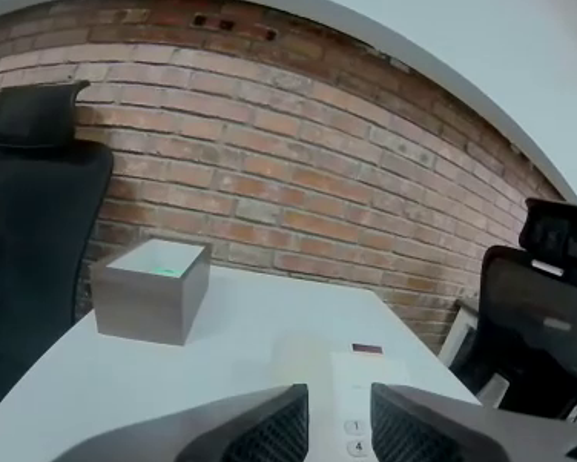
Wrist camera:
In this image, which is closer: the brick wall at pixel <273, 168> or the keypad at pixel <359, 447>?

That would be the keypad.

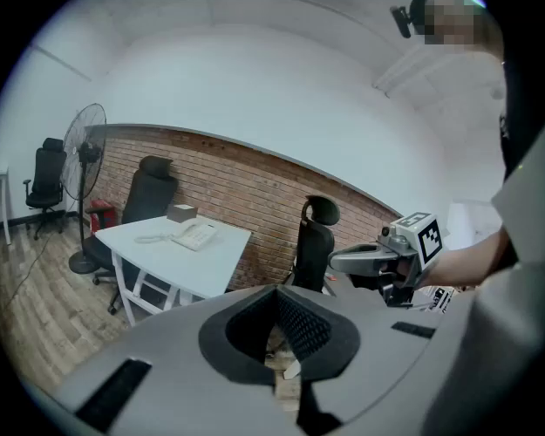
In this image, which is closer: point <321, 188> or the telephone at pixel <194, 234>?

That would be the telephone at pixel <194, 234>.

